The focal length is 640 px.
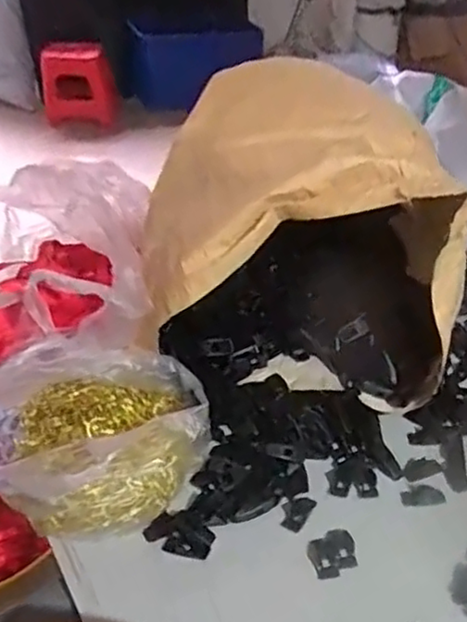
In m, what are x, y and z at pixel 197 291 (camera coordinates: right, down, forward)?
(-0.033, -0.017, 0.655)

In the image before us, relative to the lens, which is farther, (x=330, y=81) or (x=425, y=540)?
(x=330, y=81)

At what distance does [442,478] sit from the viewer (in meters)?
0.64

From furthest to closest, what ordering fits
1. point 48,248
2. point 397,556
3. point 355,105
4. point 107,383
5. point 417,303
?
point 48,248
point 355,105
point 417,303
point 107,383
point 397,556

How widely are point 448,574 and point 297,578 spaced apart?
0.14m

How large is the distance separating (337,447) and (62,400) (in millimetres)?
286

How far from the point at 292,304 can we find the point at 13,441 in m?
0.33

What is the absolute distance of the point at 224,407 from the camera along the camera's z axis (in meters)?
0.70

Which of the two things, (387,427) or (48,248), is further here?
(48,248)

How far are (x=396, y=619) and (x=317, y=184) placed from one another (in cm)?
40.6

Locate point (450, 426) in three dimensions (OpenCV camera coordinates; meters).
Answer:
(0.246, 0.129, 0.694)

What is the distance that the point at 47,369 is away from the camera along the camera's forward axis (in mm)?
647

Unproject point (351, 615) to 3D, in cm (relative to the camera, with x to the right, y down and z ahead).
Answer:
(9.9, 26.0, 50.8)

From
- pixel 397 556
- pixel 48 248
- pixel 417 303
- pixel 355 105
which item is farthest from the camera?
pixel 48 248

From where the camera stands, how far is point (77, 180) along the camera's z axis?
0.82 metres

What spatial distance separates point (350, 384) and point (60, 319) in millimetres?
361

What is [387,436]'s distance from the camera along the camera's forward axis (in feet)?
2.23

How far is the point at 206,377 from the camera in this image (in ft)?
2.41

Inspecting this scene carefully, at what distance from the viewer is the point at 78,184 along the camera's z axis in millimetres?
820

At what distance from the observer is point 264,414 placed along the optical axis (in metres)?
0.68

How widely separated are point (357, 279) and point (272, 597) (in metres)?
0.37

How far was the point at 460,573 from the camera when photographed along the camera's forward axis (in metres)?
0.54

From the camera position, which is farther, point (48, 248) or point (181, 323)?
point (48, 248)
